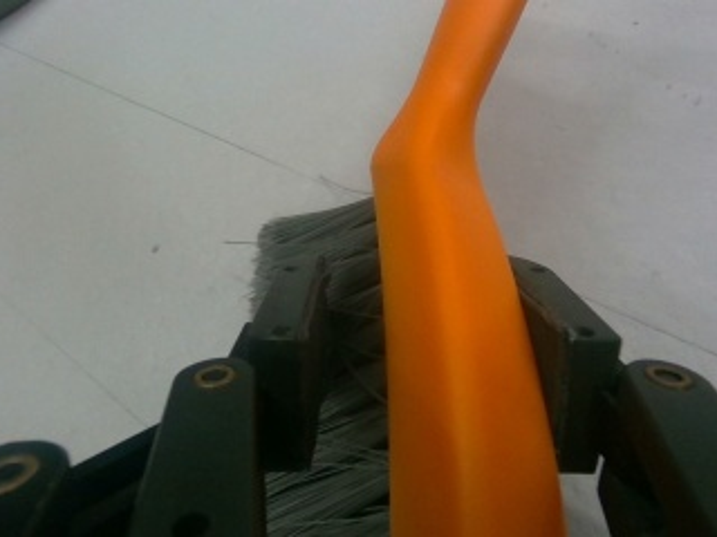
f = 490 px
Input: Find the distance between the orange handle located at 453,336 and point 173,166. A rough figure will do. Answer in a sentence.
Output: Taking depth into account, the orange handle located at 453,336 and point 173,166 are 6 in apart.
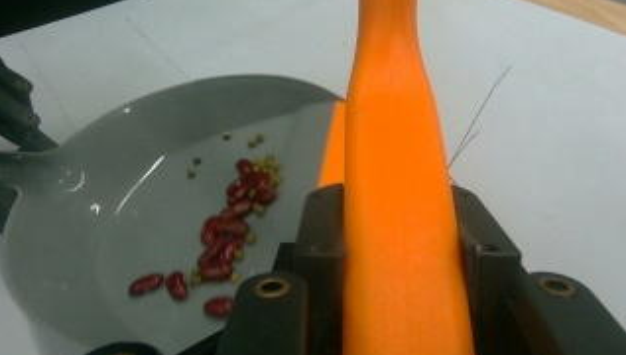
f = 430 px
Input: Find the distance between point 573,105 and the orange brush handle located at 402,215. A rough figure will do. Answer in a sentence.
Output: Taking depth into account, point 573,105 and the orange brush handle located at 402,215 are 10 in apart.
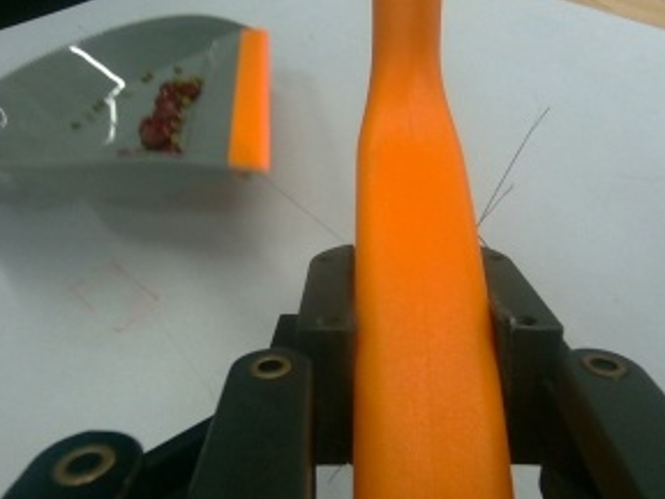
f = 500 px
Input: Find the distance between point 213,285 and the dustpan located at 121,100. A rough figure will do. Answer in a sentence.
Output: Taking depth into account, point 213,285 and the dustpan located at 121,100 are 6 in apart.
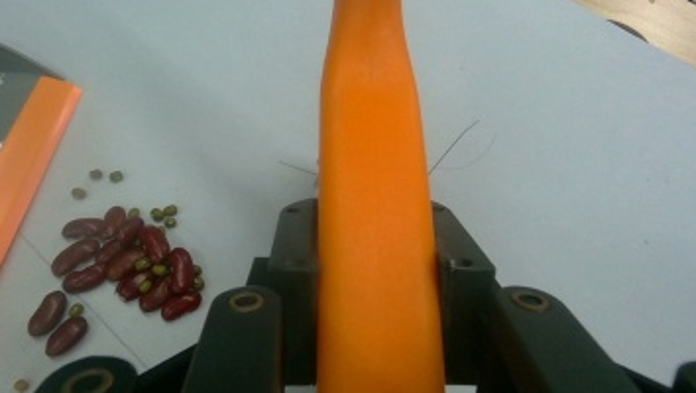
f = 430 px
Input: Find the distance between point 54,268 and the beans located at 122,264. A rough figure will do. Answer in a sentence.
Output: Taking depth into account, point 54,268 and the beans located at 122,264 are 1 in apart.
